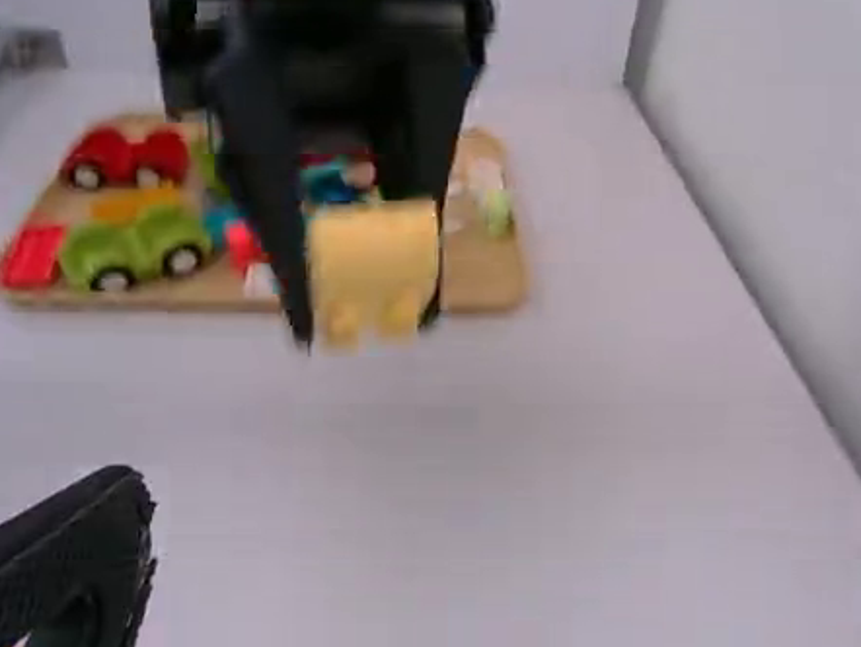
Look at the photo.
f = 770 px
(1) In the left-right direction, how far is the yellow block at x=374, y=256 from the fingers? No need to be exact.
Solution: 0.04 meters left
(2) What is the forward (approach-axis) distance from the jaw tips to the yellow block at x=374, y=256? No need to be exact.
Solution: 0.10 meters
